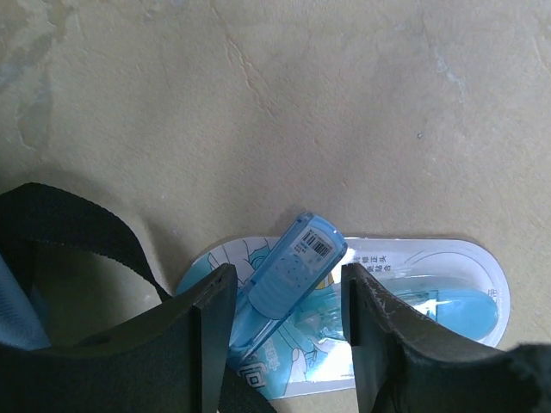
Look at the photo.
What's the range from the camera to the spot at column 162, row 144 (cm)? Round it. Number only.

17

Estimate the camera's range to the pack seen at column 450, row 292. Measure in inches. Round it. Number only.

7

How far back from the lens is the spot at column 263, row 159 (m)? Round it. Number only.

0.17

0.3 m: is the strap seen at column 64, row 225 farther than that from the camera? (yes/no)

no

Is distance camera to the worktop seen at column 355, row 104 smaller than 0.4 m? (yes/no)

yes

